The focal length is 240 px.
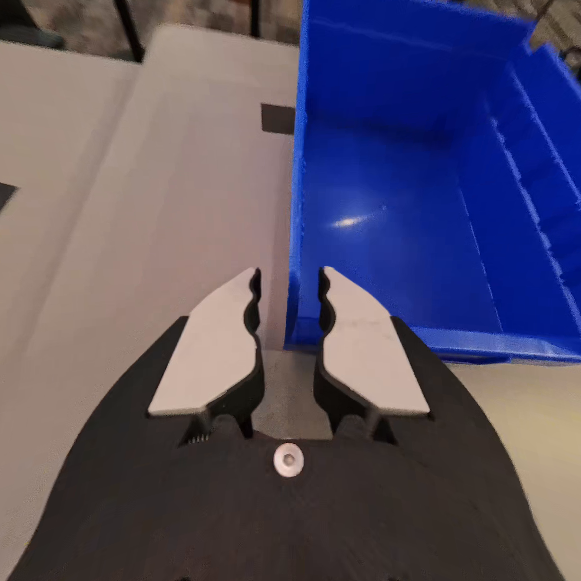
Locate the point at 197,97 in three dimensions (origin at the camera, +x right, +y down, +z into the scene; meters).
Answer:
(-0.106, -0.218, 0.275)

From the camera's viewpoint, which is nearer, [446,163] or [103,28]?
[446,163]

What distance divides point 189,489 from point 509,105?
0.357 metres

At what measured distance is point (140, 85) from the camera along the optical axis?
0.271 meters

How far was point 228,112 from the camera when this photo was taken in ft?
0.897

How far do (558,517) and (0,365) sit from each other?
1.362 ft

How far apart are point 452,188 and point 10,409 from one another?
0.416 m

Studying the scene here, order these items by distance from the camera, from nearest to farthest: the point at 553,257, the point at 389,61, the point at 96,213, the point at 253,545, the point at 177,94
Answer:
the point at 253,545
the point at 553,257
the point at 96,213
the point at 389,61
the point at 177,94

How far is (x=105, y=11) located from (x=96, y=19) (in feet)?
0.361

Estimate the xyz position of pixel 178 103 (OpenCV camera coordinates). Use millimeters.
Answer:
(-123, -206, 268)

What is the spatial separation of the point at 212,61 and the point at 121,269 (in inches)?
11.58

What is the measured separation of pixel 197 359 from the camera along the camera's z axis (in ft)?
0.236

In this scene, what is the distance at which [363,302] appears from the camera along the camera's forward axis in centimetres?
9.6

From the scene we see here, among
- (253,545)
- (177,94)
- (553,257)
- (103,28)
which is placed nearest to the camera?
(253,545)

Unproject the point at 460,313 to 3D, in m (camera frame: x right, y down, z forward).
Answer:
(0.149, 0.021, 0.214)

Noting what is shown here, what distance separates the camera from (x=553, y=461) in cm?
17.9

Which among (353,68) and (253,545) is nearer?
(253,545)

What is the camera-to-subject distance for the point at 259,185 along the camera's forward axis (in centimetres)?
24.0

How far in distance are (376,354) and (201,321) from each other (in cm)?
5.9

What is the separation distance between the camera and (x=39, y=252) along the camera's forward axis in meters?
0.226

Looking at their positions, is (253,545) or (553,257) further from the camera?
(553,257)

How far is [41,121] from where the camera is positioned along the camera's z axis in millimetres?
285

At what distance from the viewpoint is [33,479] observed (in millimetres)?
137
